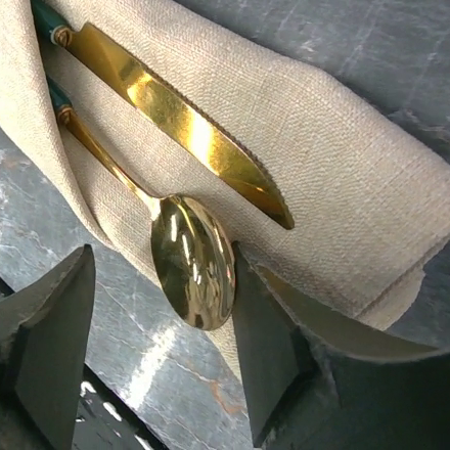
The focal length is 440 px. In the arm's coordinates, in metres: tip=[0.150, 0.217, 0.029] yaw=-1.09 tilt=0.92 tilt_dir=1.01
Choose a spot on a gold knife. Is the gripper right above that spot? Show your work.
Gold knife: at (142, 89)
Going straight down, the gripper lands at: (161, 255)
Offset right in the image ≈ -0.010 m
Offset up in the image ≈ 0.055 m
Image right, in the arm's axes = (cos(yaw), sin(yaw)) = (cos(-1.09), sin(-1.09)) = (0.462, -0.887)
Image up, in the arm's axes = (-sin(yaw), cos(yaw)) = (0.887, 0.462)
Move = offset right × image right + offset up × image up = -0.010 × (0.462, -0.887) + 0.055 × (0.887, 0.462) = (0.044, 0.034) m
Target = tip + move = (0.150, 0.217) + (0.044, 0.034) = (0.194, 0.251) m
Distance to move = √(0.044² + 0.034²) = 0.056 m
Lined up (within 0.02 m)? 0.056 ≥ 0.02, so no
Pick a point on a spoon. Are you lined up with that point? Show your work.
Spoon: at (191, 248)
Going straight down, the gripper lands at: (161, 255)
Offset right in the image ≈ 0.015 m
Offset up in the image ≈ 0.006 m
Image right, in the arm's axes = (cos(yaw), sin(yaw)) = (cos(-1.09), sin(-1.09)) = (0.462, -0.887)
Image up, in the arm's axes = (-sin(yaw), cos(yaw)) = (0.887, 0.462)
Move = offset right × image right + offset up × image up = 0.015 × (0.462, -0.887) + 0.006 × (0.887, 0.462) = (0.012, -0.011) m
Target = tip + move = (0.150, 0.217) + (0.012, -0.011) = (0.162, 0.206) m
Distance to move = √(0.012² + (-0.011)²) = 0.016 m
Lined up (within 0.02 m)? 0.016 < 0.02, so yes
